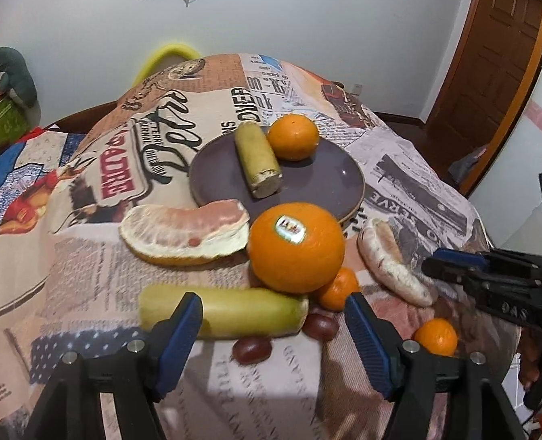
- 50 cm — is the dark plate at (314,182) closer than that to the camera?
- yes
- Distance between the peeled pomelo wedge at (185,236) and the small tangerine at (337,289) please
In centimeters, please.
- roughly 12.2 cm
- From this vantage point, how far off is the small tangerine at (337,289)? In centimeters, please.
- roughly 17.0 cm
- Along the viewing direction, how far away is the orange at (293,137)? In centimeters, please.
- roughly 27.8 cm
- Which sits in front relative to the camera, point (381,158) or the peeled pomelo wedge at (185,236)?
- the peeled pomelo wedge at (185,236)
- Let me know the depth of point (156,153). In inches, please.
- roughly 12.0 in
